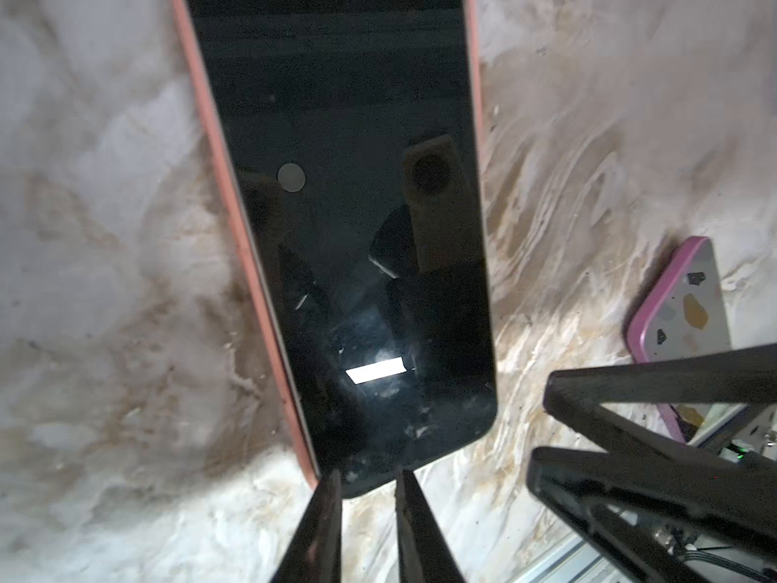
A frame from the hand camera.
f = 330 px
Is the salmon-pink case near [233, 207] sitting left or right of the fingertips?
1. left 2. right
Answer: 1. left
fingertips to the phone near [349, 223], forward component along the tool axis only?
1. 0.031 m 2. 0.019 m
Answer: 1. 0.031 m
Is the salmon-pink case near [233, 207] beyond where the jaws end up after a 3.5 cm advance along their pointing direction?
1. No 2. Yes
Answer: 1. No
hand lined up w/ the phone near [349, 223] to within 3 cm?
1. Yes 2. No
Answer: 2. No
